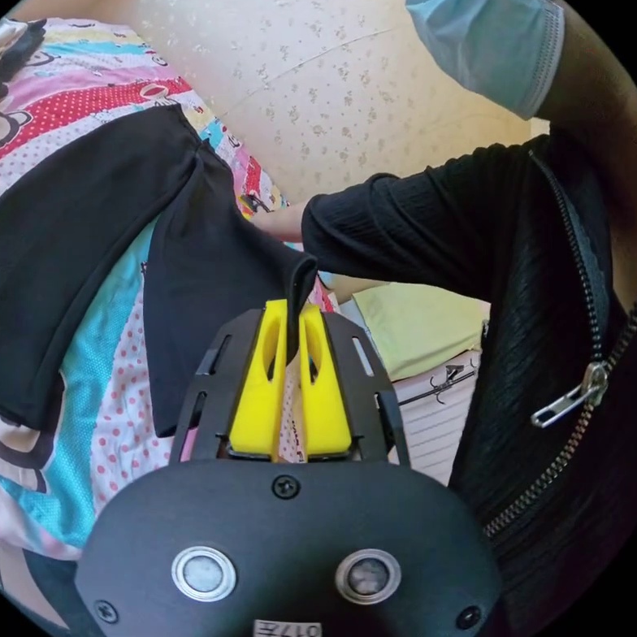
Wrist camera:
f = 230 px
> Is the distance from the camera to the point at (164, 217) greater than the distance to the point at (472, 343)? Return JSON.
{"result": false}
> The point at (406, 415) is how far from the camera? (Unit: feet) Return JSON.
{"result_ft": 6.5}
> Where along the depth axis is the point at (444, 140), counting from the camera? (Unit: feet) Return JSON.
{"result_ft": 3.9}
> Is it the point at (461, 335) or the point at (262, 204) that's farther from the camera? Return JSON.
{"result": "point at (461, 335)"}
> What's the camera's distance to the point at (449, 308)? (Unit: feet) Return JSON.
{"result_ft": 6.5}
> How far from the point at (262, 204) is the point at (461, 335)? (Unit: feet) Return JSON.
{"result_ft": 6.3}
